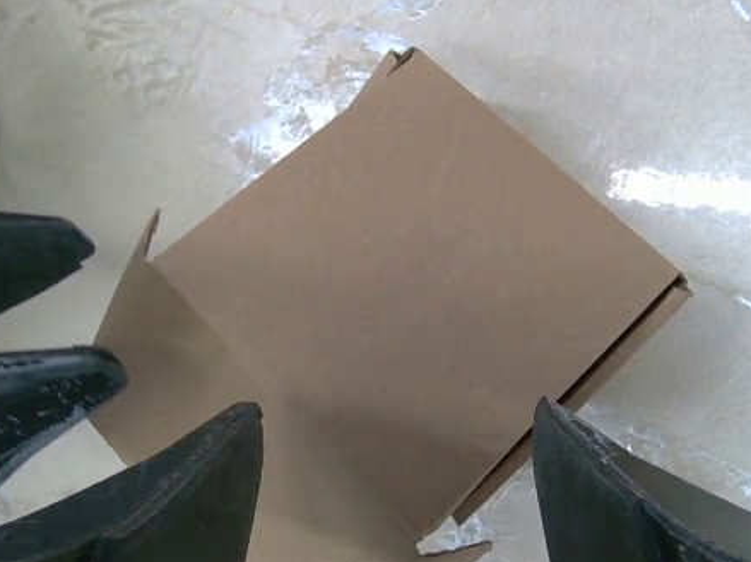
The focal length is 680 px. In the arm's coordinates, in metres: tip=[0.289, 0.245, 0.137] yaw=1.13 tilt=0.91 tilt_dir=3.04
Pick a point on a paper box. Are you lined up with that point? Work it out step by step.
Paper box: pixel (414, 281)
Spot straight below the gripper: (431, 402)
Gap right in the picture ≈ -0.007 m
Gap up in the picture ≈ 0.031 m
Picture right, in the arm's axes = (cos(yaw), sin(yaw)) = (cos(1.13), sin(1.13)) = (0.427, 0.904)
Picture up, in the arm's axes = (-sin(yaw), cos(yaw)) = (-0.904, 0.427)
Move = gap right × picture right + gap up × picture up = -0.007 × (0.427, 0.904) + 0.031 × (-0.904, 0.427) = (-0.031, 0.007) m
New position = tip + move = (0.289, 0.245) + (-0.031, 0.007) = (0.258, 0.252) m
Distance to move = √((-0.031)² + 0.007²) = 0.032 m
Lined up (within 0.02 m)? 0.032 ≥ 0.02, so no
